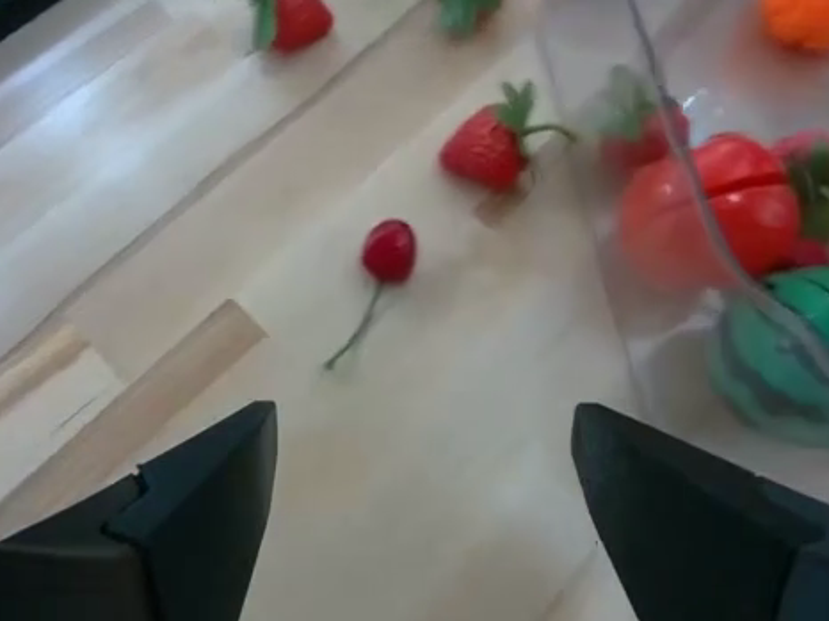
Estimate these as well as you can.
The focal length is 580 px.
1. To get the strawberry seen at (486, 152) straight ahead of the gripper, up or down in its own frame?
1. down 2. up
2
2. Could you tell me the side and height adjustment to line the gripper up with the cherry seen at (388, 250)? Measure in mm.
left: 5 millimeters; up: 8 millimeters
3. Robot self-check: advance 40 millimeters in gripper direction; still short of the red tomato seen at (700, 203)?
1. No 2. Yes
2
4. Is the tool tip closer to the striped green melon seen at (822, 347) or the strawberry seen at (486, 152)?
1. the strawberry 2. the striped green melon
2
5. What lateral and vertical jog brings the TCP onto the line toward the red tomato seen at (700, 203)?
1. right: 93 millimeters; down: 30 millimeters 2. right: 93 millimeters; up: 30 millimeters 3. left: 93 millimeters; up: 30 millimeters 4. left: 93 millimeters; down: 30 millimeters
2
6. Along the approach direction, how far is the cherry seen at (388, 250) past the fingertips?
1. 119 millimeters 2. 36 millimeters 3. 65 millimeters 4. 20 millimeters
1
